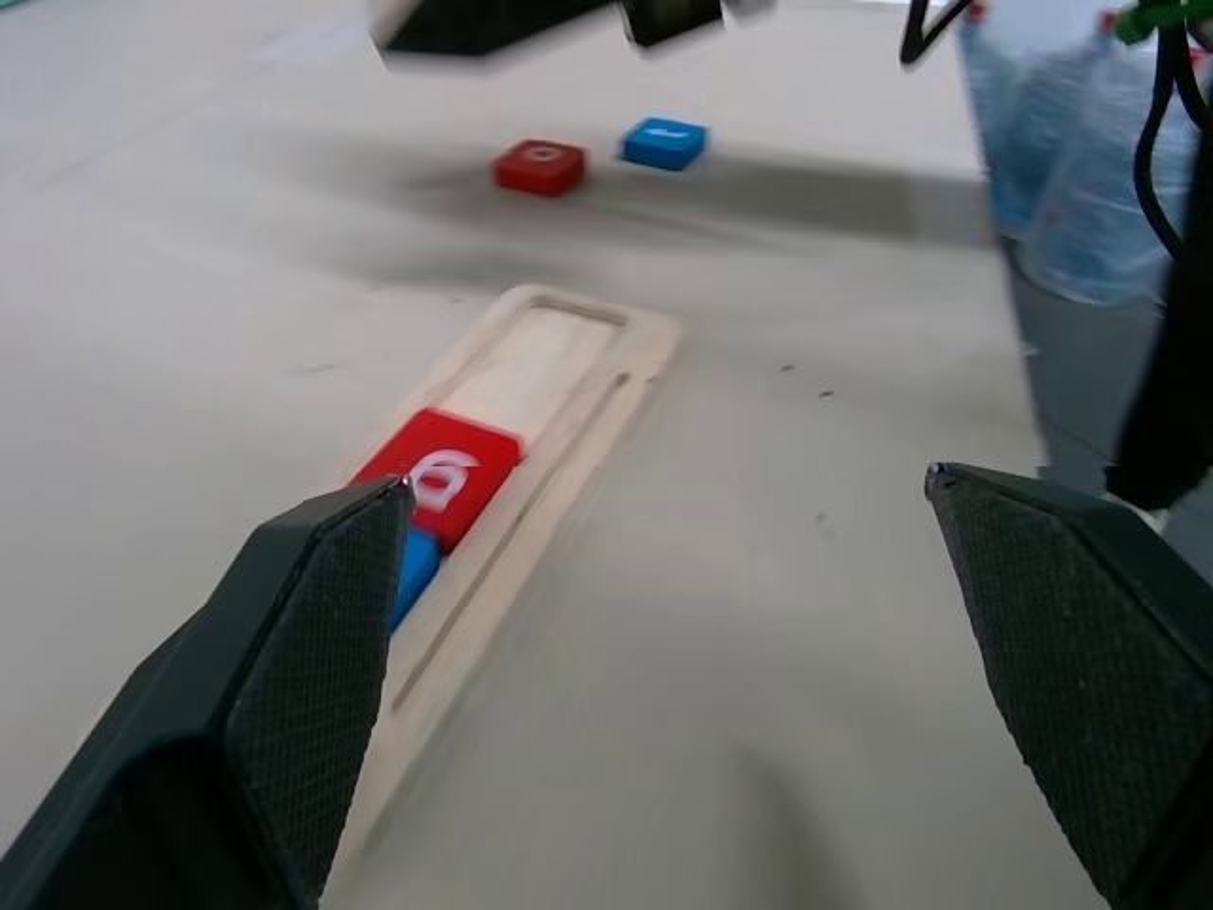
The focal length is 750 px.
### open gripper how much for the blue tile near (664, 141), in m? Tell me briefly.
The blue tile near (664, 141) has a width of 0.036 metres.

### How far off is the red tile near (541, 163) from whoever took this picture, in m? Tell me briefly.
The red tile near (541, 163) has a depth from the camera of 0.305 metres.

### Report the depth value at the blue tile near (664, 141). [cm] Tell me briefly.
The depth of the blue tile near (664, 141) is 31.9 centimetres.

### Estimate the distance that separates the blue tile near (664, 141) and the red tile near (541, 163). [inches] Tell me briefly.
The blue tile near (664, 141) and the red tile near (541, 163) are 2.2 inches apart.

